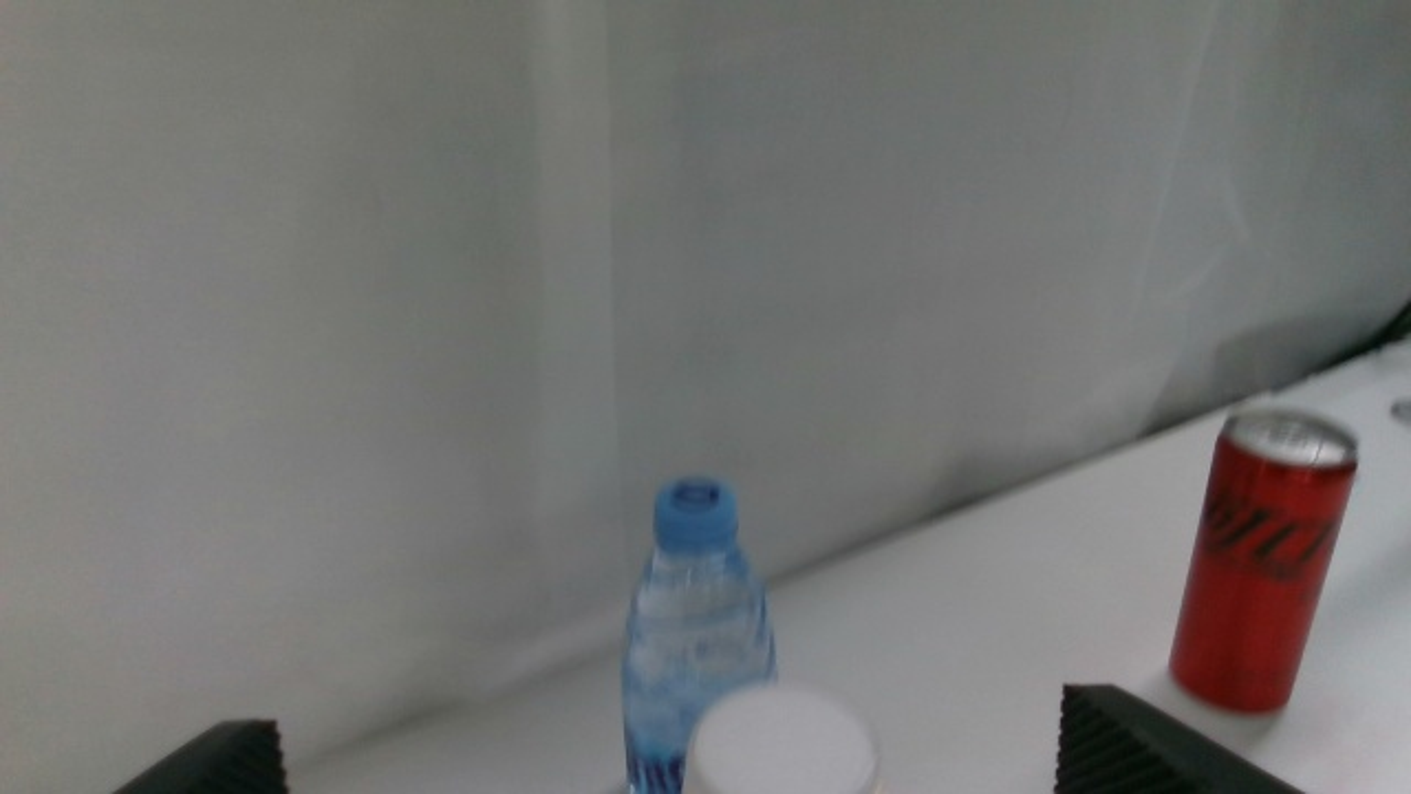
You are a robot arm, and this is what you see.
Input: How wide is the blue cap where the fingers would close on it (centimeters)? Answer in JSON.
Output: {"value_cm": 2.7}
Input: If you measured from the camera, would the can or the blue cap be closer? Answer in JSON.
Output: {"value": "blue cap"}
